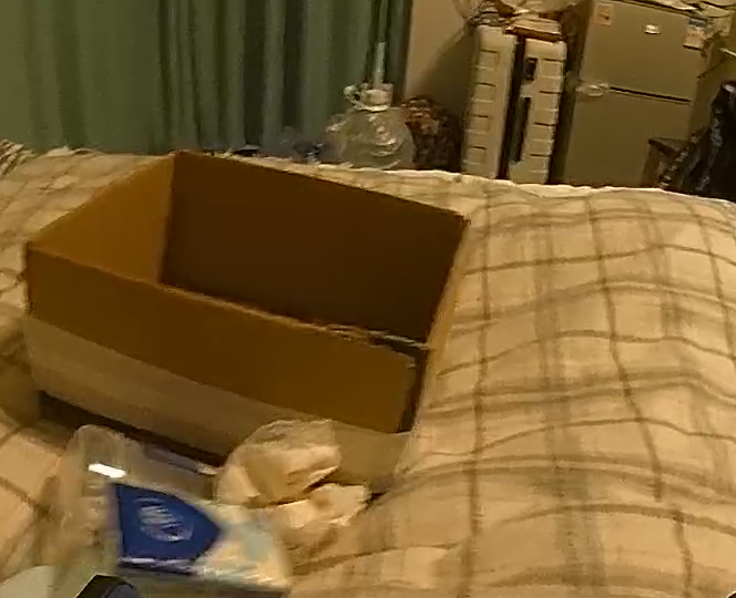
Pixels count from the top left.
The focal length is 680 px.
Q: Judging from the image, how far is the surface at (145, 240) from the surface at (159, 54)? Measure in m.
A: 2.22
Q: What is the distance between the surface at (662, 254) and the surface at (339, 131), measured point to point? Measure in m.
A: 1.50
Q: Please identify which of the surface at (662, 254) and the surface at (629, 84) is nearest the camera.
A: surface at (662, 254)
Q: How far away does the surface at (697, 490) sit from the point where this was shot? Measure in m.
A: 0.30
